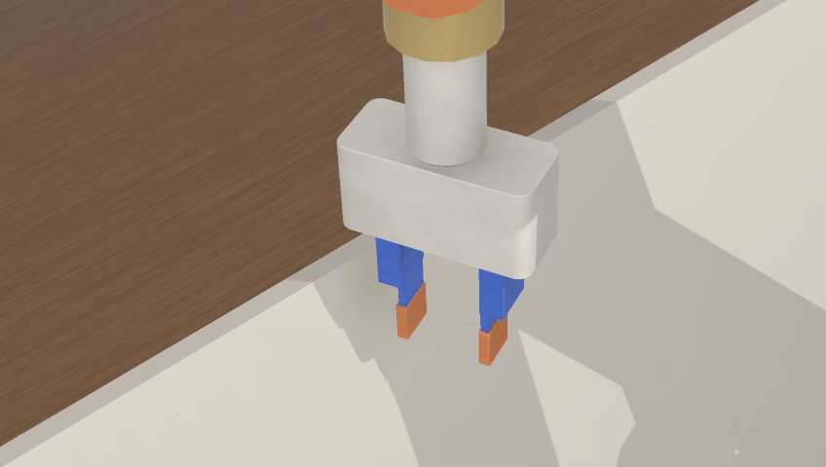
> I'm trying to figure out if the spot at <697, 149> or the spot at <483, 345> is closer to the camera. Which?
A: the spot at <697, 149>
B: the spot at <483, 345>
B: the spot at <483, 345>
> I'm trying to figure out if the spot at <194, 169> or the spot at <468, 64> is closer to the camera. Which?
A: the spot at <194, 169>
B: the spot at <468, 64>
B: the spot at <468, 64>
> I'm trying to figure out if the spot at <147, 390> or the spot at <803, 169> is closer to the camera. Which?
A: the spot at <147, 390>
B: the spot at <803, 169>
A: the spot at <147, 390>
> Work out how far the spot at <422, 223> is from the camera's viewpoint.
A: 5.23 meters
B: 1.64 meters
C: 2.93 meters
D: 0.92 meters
D: 0.92 meters
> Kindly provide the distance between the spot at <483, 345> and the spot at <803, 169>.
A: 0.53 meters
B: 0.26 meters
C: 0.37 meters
C: 0.37 meters
